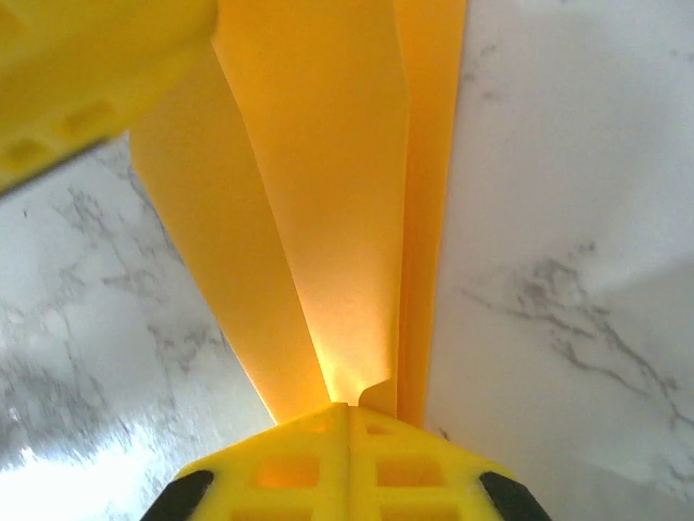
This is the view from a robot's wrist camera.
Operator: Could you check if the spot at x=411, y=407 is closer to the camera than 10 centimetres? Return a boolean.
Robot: True
